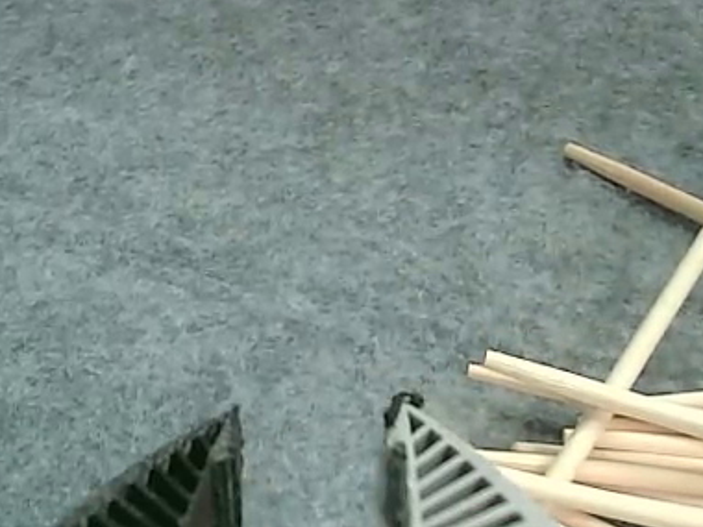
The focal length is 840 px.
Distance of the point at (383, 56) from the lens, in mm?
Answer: 282 mm from the camera.
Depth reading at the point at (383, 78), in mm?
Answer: Roughly 277 mm from the viewpoint.
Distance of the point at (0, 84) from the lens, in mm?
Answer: Looks like 266 mm.
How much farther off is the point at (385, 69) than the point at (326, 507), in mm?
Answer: Roughly 80 mm.
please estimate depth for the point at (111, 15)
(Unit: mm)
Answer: Somewhere near 288 mm.
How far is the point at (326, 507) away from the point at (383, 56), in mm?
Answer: Just about 152 mm.
